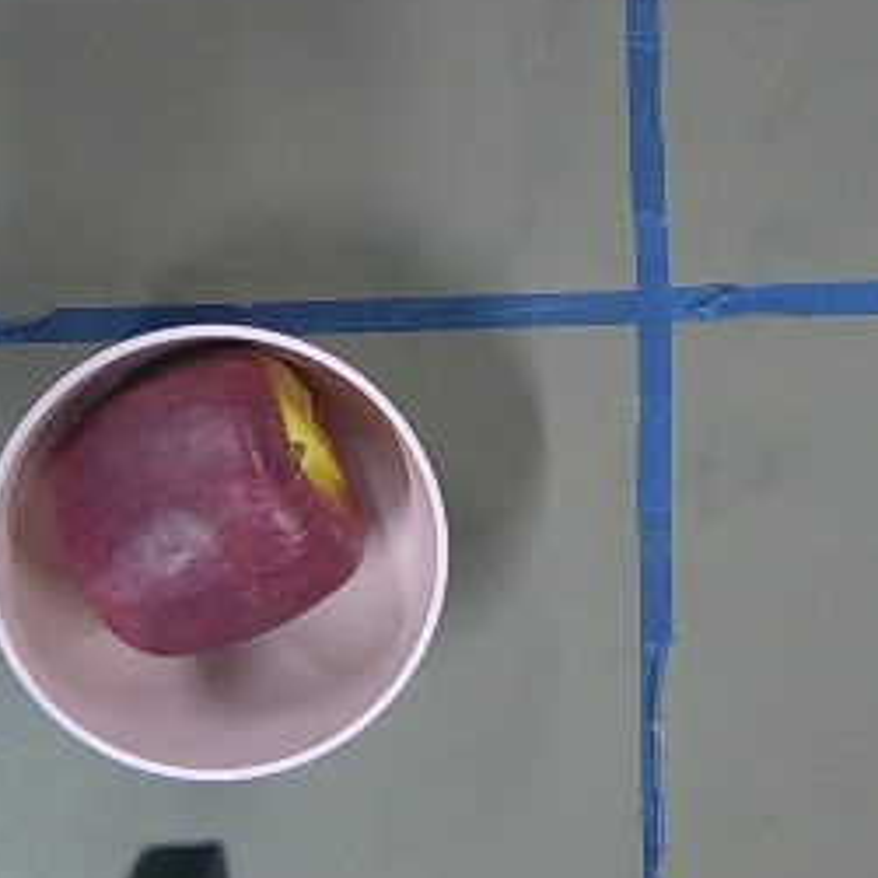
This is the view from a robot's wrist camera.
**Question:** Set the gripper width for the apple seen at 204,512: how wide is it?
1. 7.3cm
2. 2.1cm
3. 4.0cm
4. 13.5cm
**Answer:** 1. 7.3cm

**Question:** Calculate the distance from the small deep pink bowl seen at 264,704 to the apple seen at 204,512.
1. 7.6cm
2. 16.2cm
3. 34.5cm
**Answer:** 1. 7.6cm

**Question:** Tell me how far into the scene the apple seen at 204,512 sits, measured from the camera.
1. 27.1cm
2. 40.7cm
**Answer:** 2. 40.7cm

